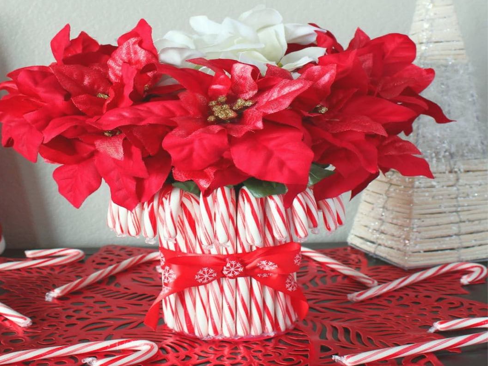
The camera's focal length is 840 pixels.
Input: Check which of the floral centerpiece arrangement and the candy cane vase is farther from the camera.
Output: The candy cane vase is the more distant one.
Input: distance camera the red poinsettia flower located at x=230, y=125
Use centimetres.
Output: 70.9 centimetres from the camera.
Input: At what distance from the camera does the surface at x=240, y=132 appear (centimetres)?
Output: Estimated at 69.5 centimetres.
